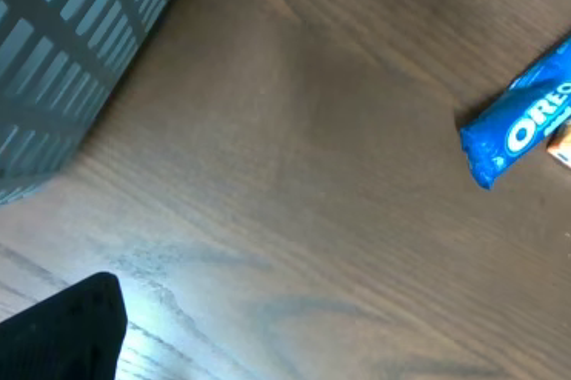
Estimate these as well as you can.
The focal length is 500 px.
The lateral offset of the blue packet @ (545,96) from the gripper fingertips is 154 mm to the right.
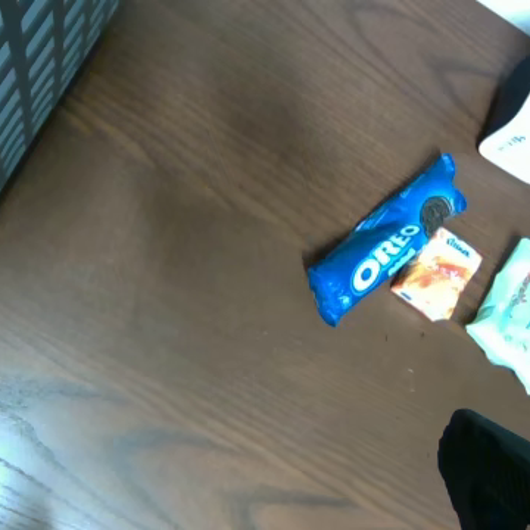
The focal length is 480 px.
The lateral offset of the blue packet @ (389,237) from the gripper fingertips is 154 mm to the right.
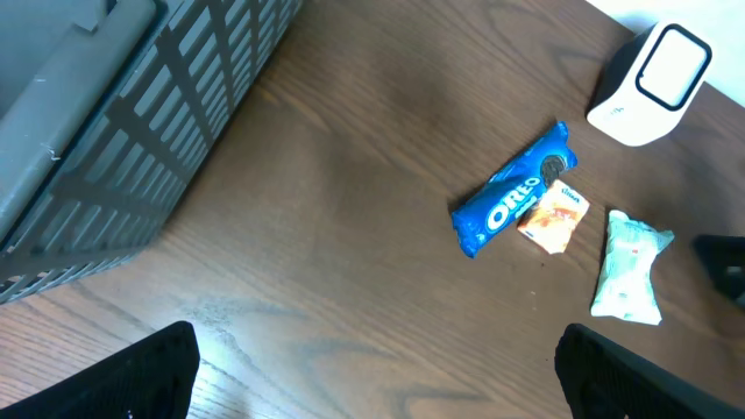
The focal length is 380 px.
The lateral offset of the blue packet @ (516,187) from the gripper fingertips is 154 mm to the right.
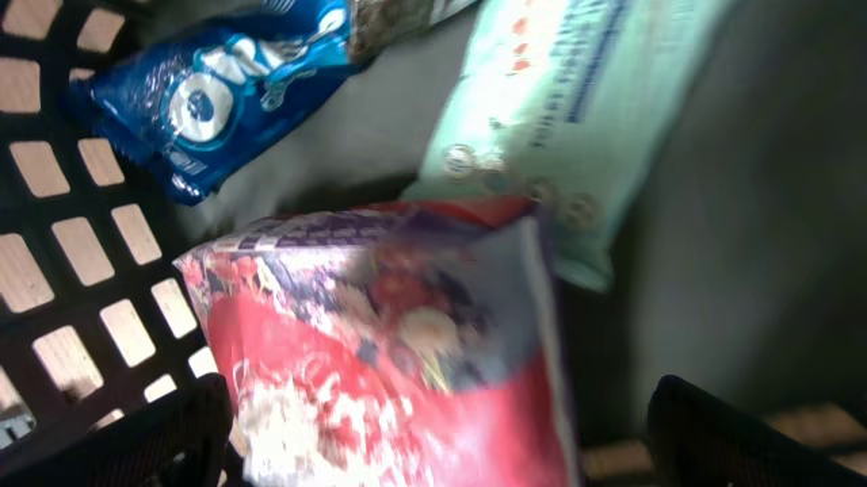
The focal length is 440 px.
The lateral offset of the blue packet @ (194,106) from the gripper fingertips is 88 mm to the left.
